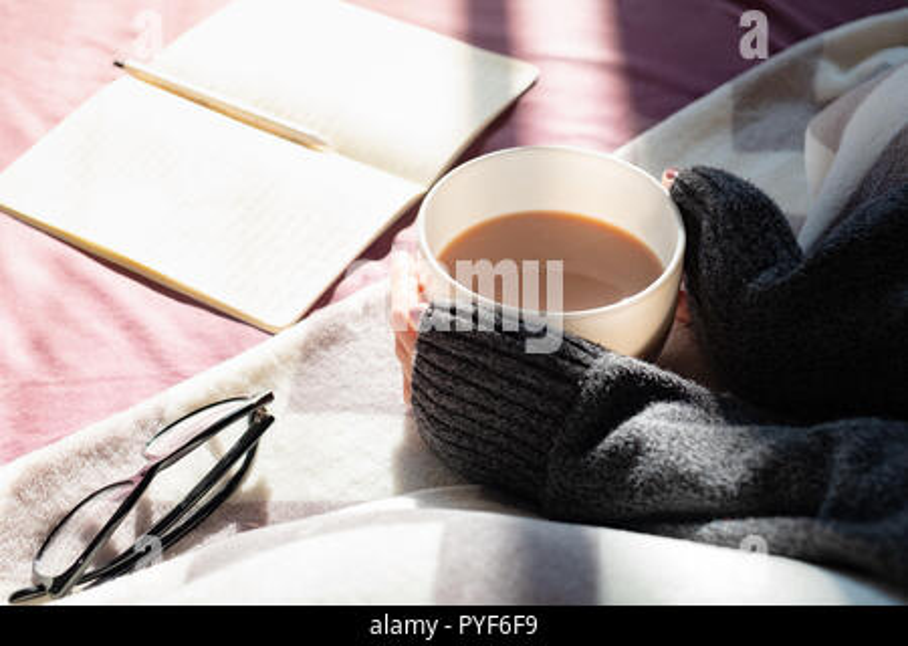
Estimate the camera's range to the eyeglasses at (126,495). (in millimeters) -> 644 millimeters
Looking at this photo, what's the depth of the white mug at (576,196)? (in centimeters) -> 64.5 centimeters
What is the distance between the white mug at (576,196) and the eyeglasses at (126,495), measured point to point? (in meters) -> 0.223 meters
